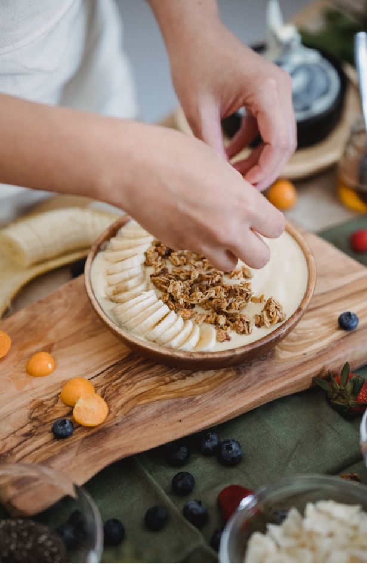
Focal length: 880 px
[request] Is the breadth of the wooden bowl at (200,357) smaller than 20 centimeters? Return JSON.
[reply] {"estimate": true}
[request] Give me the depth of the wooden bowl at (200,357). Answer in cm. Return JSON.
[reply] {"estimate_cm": 55.6}
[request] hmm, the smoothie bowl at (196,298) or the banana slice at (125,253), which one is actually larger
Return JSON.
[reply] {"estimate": "smoothie bowl"}
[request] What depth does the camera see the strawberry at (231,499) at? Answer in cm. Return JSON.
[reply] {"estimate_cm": 53.7}
